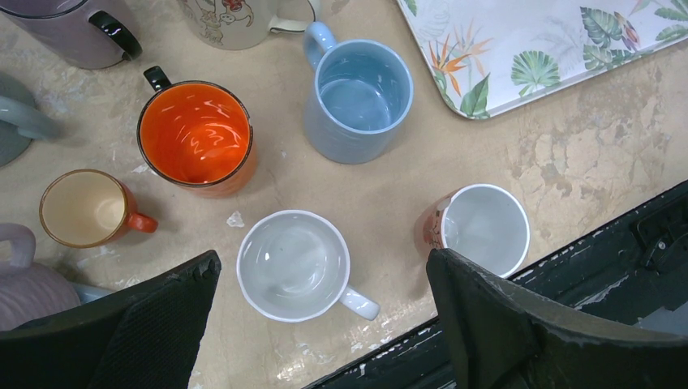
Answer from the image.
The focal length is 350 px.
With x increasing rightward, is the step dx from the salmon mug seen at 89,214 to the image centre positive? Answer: Yes.
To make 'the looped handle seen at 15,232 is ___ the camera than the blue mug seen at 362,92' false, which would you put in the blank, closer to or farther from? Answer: Farther from.
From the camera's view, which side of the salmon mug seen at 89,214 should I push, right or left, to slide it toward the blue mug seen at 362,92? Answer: Left.
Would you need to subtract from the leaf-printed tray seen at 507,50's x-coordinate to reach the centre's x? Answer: Yes.
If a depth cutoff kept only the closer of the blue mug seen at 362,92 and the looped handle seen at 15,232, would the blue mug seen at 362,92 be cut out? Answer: Yes.
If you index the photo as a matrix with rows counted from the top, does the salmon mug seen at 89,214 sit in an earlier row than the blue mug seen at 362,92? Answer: No.
